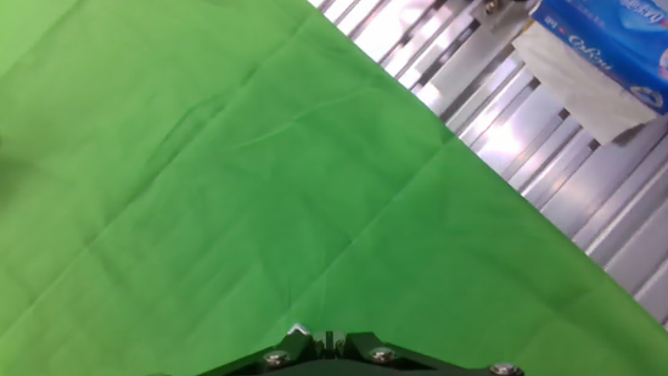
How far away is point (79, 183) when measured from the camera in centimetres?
53.1

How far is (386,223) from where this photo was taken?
0.51m

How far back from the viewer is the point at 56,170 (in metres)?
0.53

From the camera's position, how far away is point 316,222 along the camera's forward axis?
51.8 cm

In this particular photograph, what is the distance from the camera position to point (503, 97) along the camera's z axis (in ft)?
1.70

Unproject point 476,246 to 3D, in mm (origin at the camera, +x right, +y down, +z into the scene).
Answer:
(131, 54, 506)

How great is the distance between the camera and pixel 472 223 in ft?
1.66

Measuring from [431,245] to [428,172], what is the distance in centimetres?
6.8

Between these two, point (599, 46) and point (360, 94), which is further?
point (360, 94)

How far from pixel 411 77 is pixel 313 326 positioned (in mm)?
253

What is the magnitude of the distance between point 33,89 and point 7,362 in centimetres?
26.1

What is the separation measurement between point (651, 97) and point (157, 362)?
0.49 meters

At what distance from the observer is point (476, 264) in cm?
50.6

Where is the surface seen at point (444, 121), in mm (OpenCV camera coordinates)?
(105, -63, 520)

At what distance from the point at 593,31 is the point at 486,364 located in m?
0.30

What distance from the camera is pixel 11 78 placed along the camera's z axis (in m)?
0.54

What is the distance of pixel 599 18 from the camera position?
0.43m

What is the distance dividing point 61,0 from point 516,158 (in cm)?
46.5

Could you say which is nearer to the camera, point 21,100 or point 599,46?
point 599,46

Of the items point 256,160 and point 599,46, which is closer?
point 599,46

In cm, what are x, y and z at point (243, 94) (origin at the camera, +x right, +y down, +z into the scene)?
(-8.6, -9.0, 52.8)
